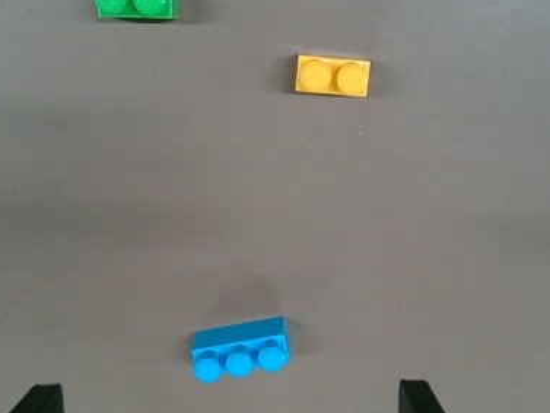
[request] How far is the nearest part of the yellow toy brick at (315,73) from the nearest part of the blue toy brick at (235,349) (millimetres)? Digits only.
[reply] 231
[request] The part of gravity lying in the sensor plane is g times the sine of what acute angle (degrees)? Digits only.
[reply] 18
